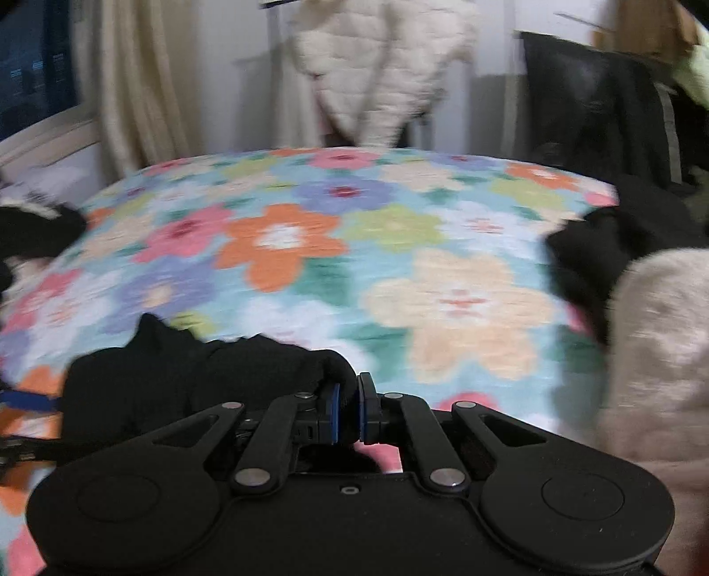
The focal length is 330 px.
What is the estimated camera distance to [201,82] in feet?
3.682

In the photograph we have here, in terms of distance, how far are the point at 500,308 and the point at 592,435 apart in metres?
0.136

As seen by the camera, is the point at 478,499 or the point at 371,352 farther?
the point at 371,352

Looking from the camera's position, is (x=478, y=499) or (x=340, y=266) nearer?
(x=478, y=499)

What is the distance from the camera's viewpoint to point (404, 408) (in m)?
0.089

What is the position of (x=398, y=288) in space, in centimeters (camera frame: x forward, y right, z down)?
(29.5, 4.7, -1.4)

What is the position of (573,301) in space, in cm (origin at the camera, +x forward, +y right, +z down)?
(25.7, 21.4, -0.2)

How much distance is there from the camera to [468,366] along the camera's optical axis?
0.733 feet

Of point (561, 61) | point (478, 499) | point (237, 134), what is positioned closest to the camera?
point (478, 499)

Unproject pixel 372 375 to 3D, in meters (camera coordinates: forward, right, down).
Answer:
(0.225, 0.018, 0.049)

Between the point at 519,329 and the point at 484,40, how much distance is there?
3.559 feet

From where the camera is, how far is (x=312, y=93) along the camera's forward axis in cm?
81.4

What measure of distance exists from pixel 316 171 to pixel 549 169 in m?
0.499

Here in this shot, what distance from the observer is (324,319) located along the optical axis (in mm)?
270

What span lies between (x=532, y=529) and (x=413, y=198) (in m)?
0.454

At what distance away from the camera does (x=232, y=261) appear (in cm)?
34.8

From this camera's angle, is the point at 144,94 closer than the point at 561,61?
No

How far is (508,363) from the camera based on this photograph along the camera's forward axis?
0.724 feet

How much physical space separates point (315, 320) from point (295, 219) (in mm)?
193

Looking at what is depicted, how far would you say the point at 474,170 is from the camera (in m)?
0.541

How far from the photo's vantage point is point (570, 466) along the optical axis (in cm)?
5.2

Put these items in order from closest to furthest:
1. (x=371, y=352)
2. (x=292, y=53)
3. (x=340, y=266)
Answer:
(x=371, y=352), (x=340, y=266), (x=292, y=53)

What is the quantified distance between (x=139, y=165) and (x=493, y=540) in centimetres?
131.8
